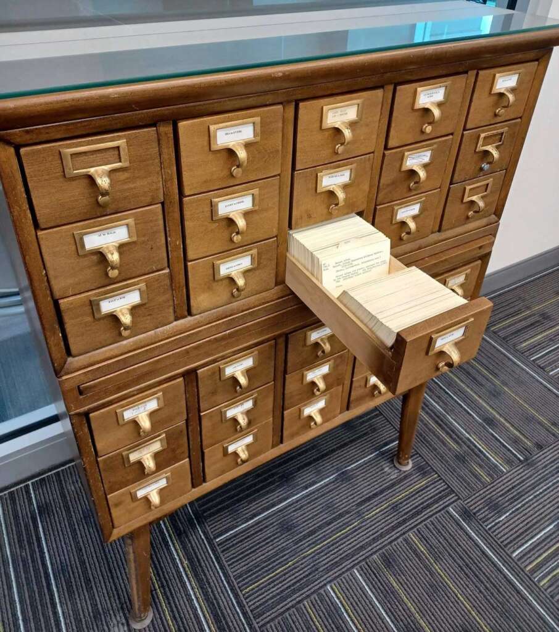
* **straight-line distance the brass drawer pull at x=98, y=170 to the open drawer at x=408, y=343:** 0.439 metres
* **direct distance the drawer label holder at x=107, y=242–the spot at x=222, y=395:** 0.377 metres
* **the drawer label holder at x=107, y=242 depth:** 1.067 metres
* **closest between the spot at x=176, y=448 and the brass drawer pull at x=98, y=170:** the brass drawer pull at x=98, y=170
